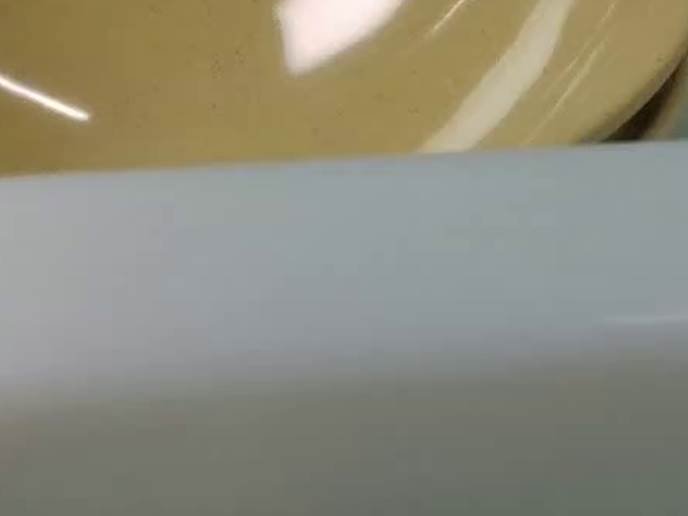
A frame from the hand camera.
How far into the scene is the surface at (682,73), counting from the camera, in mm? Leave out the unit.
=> 255
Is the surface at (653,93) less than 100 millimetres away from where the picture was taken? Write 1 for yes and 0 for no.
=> 0
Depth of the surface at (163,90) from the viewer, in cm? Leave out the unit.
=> 36
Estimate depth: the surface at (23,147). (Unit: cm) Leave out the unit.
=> 35
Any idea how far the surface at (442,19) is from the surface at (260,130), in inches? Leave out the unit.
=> 2
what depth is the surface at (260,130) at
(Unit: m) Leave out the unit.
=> 0.35
